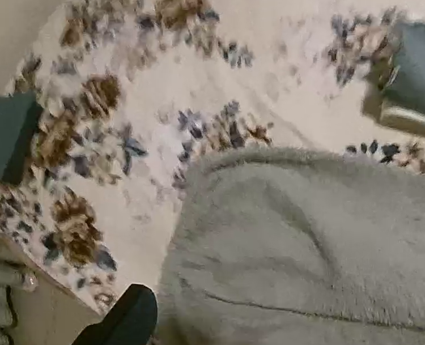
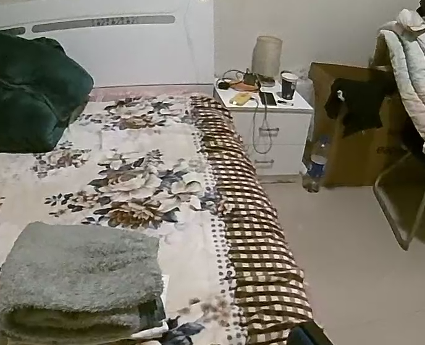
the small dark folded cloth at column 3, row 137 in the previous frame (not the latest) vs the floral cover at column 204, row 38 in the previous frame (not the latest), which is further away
The small dark folded cloth
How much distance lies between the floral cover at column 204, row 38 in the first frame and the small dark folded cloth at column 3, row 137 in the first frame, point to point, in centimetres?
62 centimetres
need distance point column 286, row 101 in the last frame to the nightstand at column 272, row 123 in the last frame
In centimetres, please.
15 centimetres
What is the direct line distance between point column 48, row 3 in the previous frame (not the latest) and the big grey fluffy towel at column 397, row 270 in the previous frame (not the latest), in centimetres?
160 centimetres
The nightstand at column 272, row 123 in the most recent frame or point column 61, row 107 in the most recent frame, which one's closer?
Point column 61, row 107 in the most recent frame
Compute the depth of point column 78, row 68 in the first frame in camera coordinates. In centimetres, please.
87 centimetres
